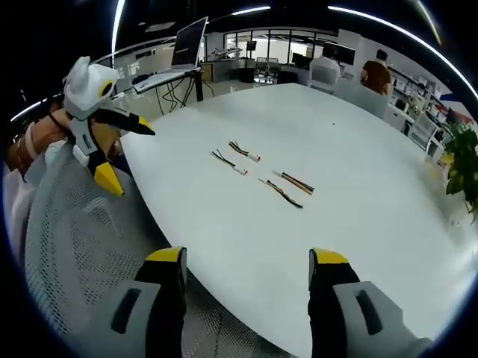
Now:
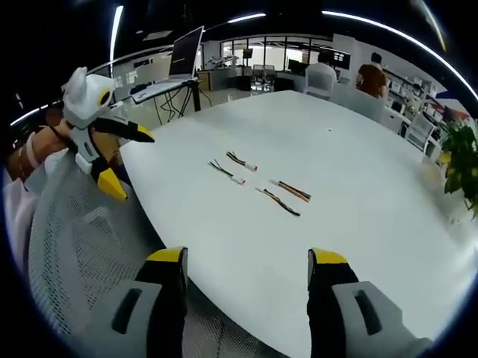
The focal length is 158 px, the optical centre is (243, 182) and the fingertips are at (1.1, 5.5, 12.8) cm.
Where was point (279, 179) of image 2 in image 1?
[282, 171]
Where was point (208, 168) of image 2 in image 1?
[210, 158]
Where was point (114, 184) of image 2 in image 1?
[111, 179]
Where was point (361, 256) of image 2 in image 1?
[362, 252]
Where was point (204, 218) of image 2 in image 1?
[205, 209]
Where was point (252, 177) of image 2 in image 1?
[255, 167]
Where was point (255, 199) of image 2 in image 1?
[257, 190]
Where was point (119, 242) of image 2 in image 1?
[118, 232]
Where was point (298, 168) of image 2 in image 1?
[301, 160]
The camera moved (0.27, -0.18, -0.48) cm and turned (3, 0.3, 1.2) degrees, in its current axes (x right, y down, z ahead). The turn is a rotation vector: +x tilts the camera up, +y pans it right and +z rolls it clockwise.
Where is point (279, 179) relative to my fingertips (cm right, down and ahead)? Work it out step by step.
In image 1: (282, 171)
Lens distortion: small
With the camera's turn undone = (282, 171) rotated by (-3, -0.3, -1.2) degrees = (281, 178)
Shift in x = 281 - 279 = 2 px, too small to triangulate
Depth by eye ≈ 30.7 cm
Right of the camera = (x - centre x) × depth / focal length = (279 - 243) × 30.7 / 158 = 7.0 cm
Down from the camera = (y - centre y) × depth / focal length = (179 - 182) × 30.7 / 158 = -0.6 cm
From the fingertips = (right, down, depth) - fingertips = (7.0, -0.6, 30.7) - (1.1, 5.5, 12.8) = (5.9, -6.1, 17.9) cm
Between the fingers? no
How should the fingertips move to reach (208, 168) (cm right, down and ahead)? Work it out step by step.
In image 1: (210, 158)
Lens distortion: small
With the camera's turn undone = (210, 158) rotated by (-3, -0.3, -1.2) degrees = (209, 167)
Shift in x = 209 - 208 = 1 px, too small to triangulate
Depth by eye ≈ 33.0 cm
Right of the camera ≈ -7.4 cm
Down from the camera ≈ -2.8 cm
From the fingertips = (right, down, depth) - fingertips = (-7.4, -2.8, 33.0) - (1.1, 5.5, 12.8) = (-8.5, -8.3, 20.2) cm
Between the fingers? no
